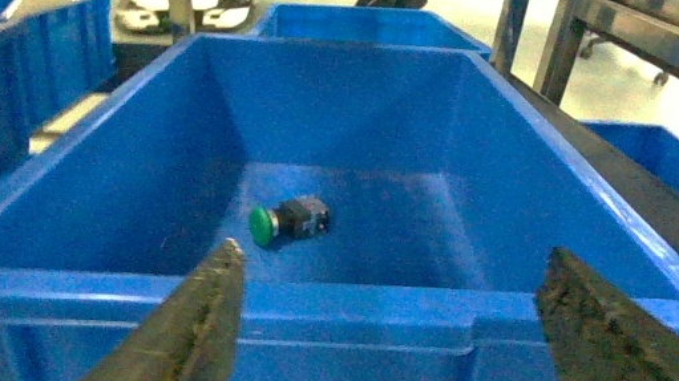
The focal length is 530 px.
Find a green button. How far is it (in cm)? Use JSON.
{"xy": [261, 225], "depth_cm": 52.3}
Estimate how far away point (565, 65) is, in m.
1.022
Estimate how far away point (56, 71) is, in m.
0.809
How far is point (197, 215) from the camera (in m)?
0.574
